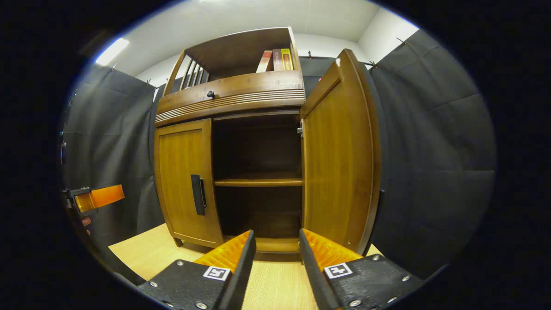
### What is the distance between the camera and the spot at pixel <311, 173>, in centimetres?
Depth: 33.2 cm.

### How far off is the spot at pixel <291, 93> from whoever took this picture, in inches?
Around 15.8 in.

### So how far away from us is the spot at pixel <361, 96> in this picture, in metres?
I'd say 0.116 m.

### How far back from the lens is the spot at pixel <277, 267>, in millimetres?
Somewhere near 413 mm.

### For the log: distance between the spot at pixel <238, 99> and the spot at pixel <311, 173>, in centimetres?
approx 32.5 cm

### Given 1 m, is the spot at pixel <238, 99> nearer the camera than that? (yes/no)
yes

